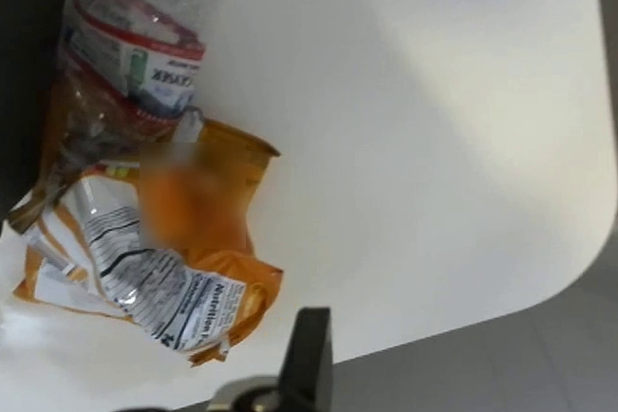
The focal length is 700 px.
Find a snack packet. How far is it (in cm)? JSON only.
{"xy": [142, 260], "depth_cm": 33.7}
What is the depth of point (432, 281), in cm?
46.3
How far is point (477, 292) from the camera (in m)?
0.470
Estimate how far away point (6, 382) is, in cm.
48.2
